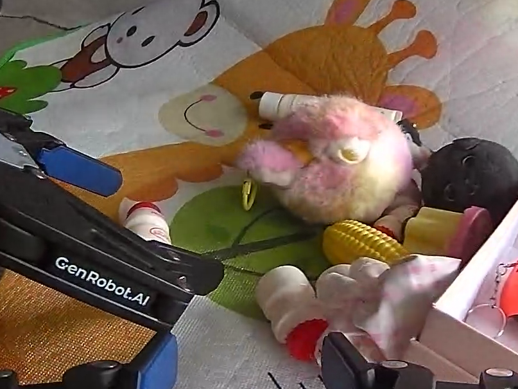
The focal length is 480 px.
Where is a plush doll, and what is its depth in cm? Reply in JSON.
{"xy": [335, 161], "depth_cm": 25.6}
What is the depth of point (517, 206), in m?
0.220
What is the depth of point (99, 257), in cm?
14.8
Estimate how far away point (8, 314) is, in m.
0.219
